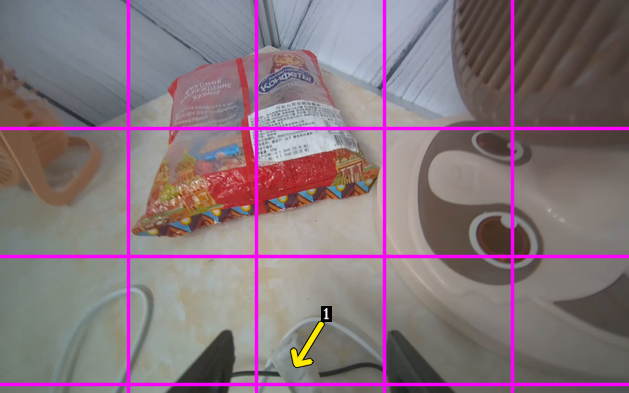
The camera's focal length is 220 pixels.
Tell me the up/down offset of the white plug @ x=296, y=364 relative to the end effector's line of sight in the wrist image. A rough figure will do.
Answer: Down 64 millimetres
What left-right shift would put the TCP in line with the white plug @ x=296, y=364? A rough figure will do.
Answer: Left 10 millimetres
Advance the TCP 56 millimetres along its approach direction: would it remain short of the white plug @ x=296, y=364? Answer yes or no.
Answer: No
